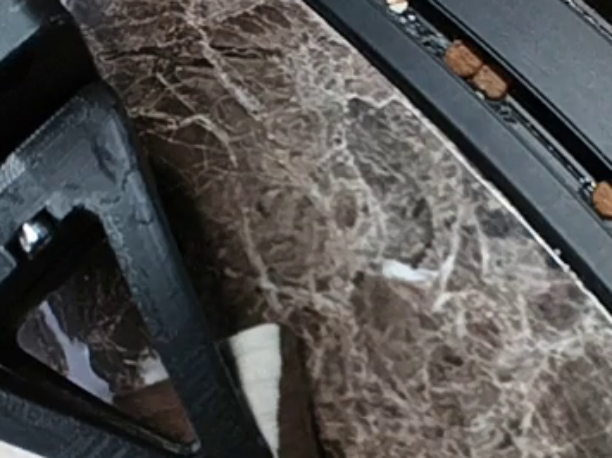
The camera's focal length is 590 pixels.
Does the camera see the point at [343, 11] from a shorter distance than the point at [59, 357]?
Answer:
yes
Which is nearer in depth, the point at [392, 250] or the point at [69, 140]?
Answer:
point at [69, 140]
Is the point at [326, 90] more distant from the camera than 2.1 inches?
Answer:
yes
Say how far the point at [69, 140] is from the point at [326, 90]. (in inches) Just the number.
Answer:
2.6
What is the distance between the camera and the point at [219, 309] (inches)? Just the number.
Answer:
5.5
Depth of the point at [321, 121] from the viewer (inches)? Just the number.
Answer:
5.3
